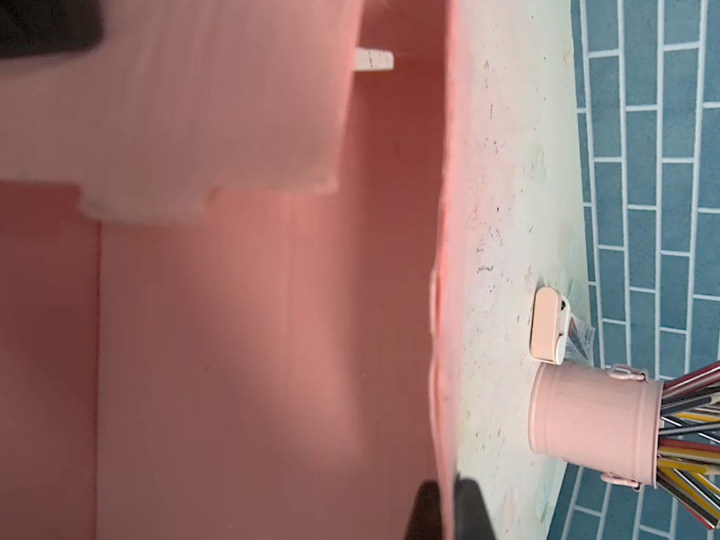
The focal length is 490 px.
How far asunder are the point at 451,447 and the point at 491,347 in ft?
1.020

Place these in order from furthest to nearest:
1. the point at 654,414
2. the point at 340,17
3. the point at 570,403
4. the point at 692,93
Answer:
the point at 692,93 → the point at 570,403 → the point at 654,414 → the point at 340,17

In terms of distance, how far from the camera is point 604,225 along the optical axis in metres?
0.633

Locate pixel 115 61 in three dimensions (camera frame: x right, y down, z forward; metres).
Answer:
(-0.032, -0.026, 0.069)

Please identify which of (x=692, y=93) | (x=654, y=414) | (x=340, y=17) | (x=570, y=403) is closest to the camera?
(x=340, y=17)

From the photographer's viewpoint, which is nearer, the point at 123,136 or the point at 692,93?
the point at 123,136

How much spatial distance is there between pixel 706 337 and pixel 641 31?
41.4cm

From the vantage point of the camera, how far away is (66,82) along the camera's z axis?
0.072 m

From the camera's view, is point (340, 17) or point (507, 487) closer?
point (340, 17)

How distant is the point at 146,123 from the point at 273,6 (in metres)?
0.022

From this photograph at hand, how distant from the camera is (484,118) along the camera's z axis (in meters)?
0.336

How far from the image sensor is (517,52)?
1.239 ft

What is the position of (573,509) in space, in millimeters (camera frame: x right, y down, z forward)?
(294, 304, 654)

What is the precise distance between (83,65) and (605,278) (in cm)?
73.0

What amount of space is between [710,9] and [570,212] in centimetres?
24.8

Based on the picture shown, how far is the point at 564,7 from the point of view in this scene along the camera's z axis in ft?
1.540

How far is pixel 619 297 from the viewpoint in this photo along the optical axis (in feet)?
2.236

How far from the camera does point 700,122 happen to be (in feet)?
1.624

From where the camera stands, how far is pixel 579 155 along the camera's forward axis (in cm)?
56.7

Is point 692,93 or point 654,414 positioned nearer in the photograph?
point 654,414

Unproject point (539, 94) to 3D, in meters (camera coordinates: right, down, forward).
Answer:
(0.170, -0.154, 0.428)

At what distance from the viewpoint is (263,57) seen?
6.3cm

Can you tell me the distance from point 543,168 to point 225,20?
443 millimetres
